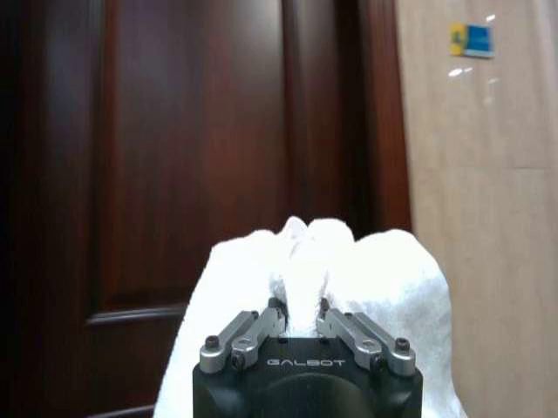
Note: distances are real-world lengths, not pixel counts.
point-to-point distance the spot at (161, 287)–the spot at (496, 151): 80.7 centimetres
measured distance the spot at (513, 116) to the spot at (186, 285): 83.3 centimetres
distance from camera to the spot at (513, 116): 68.7 centimetres
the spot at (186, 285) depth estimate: 63.0 centimetres
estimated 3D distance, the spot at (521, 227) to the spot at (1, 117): 107.4 centimetres
